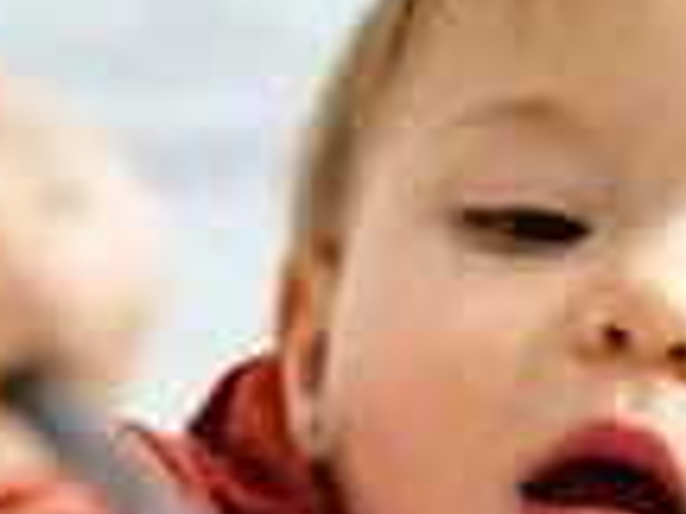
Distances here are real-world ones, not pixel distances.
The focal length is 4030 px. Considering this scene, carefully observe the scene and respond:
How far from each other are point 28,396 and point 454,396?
1.12 feet

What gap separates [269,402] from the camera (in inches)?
39.0

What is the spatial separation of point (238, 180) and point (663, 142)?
158cm

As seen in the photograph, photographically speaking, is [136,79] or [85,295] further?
[136,79]

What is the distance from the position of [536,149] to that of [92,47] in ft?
5.23

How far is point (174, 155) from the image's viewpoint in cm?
246

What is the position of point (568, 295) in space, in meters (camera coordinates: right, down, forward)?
(0.05, 0.01, 0.86)

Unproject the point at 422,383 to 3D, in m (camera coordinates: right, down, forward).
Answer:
(0.02, 0.03, 0.88)

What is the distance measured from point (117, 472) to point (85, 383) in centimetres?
2

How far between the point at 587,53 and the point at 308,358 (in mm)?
135

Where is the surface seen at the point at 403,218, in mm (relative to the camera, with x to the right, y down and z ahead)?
(13, -8, 897)

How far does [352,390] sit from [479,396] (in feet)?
0.15

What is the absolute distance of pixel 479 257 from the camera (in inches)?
34.6

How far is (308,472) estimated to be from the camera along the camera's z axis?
0.96 m

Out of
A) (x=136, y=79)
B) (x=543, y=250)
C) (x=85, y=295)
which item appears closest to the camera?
(x=85, y=295)

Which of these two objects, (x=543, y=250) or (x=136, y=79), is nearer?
(x=543, y=250)

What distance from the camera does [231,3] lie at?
245 cm

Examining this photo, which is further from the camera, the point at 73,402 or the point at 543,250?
the point at 543,250

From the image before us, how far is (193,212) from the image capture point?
2375mm

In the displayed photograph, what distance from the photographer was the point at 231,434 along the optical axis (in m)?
1.00

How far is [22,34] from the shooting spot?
2.46m

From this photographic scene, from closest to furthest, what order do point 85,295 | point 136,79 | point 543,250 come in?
point 85,295 → point 543,250 → point 136,79

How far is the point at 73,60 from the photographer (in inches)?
96.8
